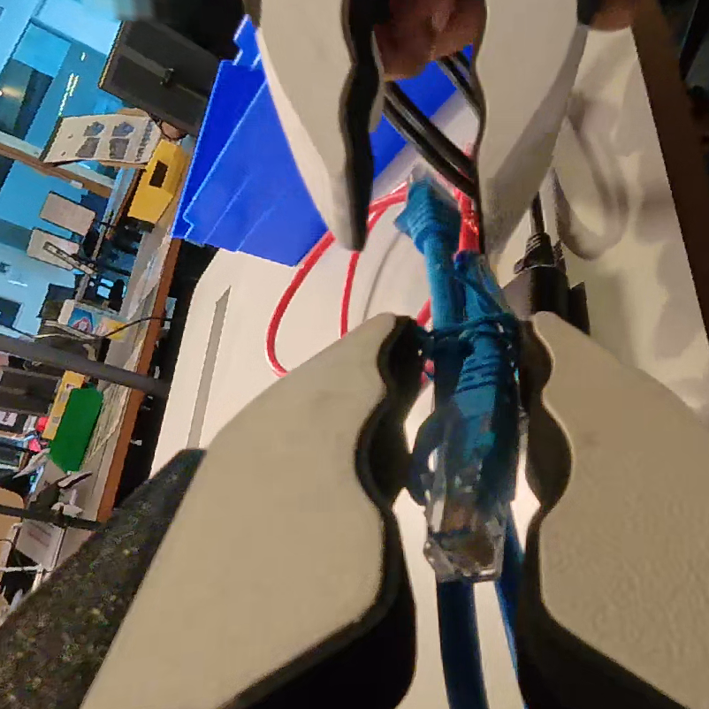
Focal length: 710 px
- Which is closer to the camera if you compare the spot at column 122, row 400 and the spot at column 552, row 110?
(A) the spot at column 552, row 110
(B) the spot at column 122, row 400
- (A)
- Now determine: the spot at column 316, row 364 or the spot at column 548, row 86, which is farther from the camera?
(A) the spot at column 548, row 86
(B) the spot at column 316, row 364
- (A)
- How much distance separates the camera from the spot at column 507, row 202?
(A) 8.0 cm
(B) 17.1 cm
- (B)
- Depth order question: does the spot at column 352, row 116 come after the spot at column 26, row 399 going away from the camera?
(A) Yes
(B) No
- (B)
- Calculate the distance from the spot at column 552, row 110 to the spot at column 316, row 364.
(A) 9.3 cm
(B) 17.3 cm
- (A)
